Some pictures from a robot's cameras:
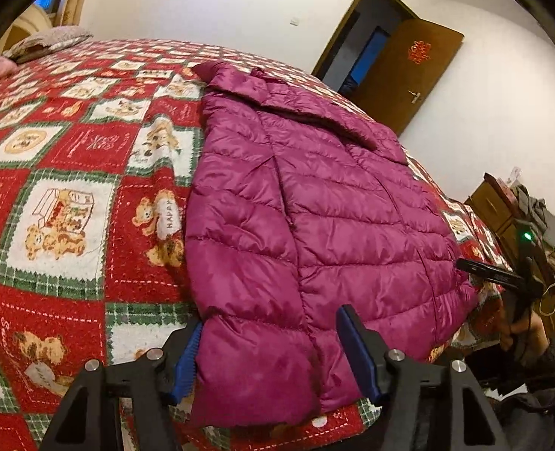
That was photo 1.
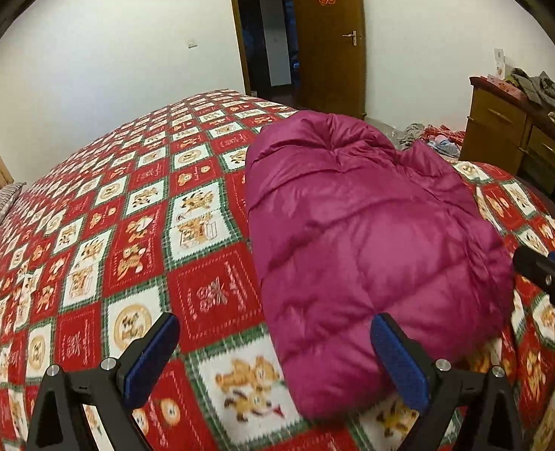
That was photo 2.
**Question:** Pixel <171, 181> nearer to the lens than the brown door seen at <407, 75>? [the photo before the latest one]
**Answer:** Yes.

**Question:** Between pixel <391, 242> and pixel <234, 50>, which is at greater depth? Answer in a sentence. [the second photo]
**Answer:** That's pixel <234, 50>.

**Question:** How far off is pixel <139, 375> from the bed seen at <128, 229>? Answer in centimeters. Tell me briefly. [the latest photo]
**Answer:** 27.8 centimetres or so.

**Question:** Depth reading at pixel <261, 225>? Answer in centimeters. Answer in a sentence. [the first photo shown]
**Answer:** It's roughly 15.4 centimetres from the lens.

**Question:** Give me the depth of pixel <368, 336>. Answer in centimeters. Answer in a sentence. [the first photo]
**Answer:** It's about 8.2 centimetres away.

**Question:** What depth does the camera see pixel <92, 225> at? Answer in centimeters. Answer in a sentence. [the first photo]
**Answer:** It's roughly 11.2 centimetres from the lens.

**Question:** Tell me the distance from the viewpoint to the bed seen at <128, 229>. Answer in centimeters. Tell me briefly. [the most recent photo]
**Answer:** 28.2 centimetres or so.

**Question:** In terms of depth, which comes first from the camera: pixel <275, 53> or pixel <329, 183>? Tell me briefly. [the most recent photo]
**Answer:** Pixel <329, 183>, I think.

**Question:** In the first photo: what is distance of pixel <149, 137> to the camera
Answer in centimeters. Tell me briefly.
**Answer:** Roughly 18.6 centimetres.

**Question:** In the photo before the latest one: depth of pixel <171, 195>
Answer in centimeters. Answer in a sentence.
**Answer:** Its depth is about 14.4 centimetres.

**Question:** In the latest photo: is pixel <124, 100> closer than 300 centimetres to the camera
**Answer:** Yes.

